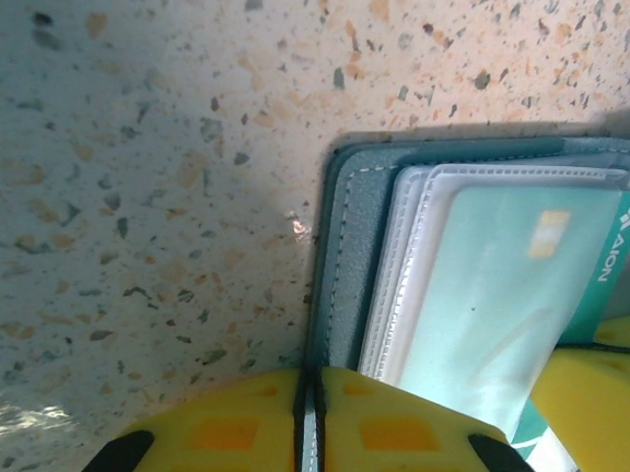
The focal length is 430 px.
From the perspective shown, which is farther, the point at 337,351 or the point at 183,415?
the point at 337,351

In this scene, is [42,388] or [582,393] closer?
[42,388]

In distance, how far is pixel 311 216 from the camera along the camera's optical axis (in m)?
0.07

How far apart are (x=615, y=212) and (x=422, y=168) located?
58mm

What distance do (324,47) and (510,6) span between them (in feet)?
0.12

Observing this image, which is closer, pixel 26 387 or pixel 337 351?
pixel 26 387

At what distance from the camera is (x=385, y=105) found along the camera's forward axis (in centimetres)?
7.0

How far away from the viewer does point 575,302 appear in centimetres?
10.8

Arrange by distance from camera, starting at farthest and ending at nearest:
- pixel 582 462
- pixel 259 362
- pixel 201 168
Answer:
1. pixel 582 462
2. pixel 259 362
3. pixel 201 168

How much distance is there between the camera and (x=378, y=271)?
8.1 centimetres

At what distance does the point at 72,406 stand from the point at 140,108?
0.05 meters

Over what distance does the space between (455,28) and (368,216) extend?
34mm

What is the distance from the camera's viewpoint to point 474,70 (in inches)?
2.99

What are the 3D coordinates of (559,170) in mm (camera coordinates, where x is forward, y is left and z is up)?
(86, -49, 13)

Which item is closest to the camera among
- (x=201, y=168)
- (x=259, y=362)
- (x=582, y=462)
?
(x=201, y=168)

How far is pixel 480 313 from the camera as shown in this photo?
0.306 feet

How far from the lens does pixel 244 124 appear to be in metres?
0.06

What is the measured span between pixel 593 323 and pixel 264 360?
0.09m

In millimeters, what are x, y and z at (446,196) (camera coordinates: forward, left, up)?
(76, -23, 7)

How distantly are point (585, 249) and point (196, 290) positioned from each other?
0.288ft

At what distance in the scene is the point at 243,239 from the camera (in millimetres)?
69

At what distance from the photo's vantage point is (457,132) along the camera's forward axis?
81 millimetres

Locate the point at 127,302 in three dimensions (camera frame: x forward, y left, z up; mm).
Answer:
(64, 29, -10)
